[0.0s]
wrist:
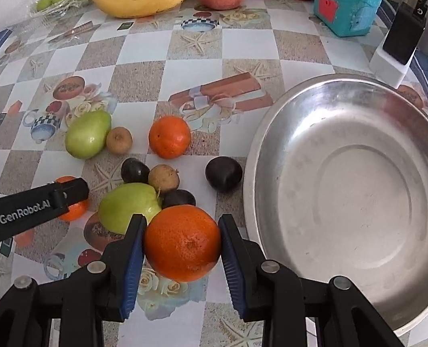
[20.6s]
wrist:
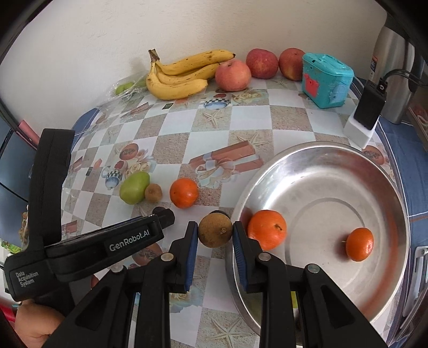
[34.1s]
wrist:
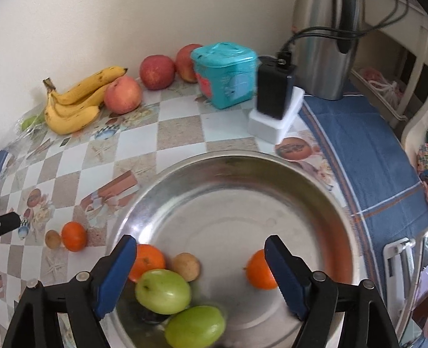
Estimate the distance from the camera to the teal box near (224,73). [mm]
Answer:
232mm
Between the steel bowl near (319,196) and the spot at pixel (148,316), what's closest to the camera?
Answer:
The spot at pixel (148,316)
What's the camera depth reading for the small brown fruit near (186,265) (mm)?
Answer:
151mm
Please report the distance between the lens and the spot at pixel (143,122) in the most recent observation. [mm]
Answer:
289mm
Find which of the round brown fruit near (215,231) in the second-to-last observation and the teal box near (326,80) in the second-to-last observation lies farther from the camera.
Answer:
The teal box
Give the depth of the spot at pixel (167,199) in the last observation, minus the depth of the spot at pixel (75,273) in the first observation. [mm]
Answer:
126mm
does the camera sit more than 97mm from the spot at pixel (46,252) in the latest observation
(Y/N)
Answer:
Y
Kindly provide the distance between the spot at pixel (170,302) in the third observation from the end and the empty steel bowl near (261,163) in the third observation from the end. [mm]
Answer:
128mm
